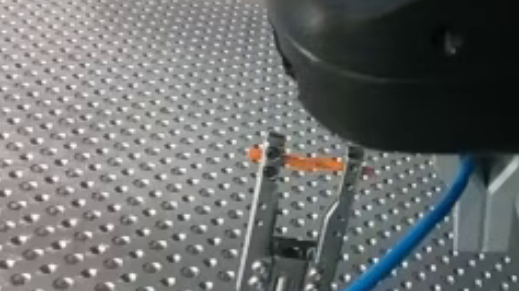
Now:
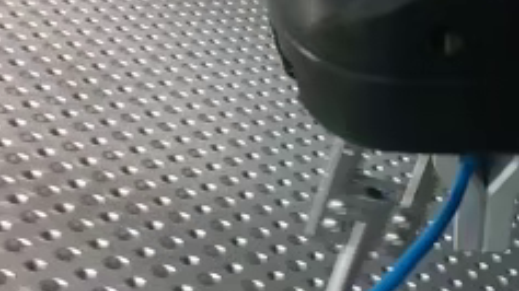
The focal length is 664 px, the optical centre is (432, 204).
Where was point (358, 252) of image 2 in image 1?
out of view
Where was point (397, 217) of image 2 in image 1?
[311, 271]
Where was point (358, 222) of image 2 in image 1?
[277, 278]
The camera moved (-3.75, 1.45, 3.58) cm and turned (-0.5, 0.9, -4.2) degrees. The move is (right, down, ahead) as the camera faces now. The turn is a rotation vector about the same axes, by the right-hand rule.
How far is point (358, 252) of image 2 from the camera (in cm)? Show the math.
Same point in image 1: out of view, so can't triangulate
Depth by eye ≈ 20.4 cm
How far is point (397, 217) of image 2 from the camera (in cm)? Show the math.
Same point in image 1: (311, 271)
Lens distortion: small
With the camera's turn undone = (311, 271) rotated by (0.5, -0.9, 4.2) degrees = (296, 256)
Parallax in x = 296 − 397 = -101 px
Pixels from centre = 296 − 432 = -136 px
Depth = (focal length × move right − pixels from centre × move ahead) / parallax = (664 × (-3.75) − (-136) × 3.58) / (-101) = (-2490 − (-486.88)) / (-101) = -2003.12 / (-101) = 19.8 cm
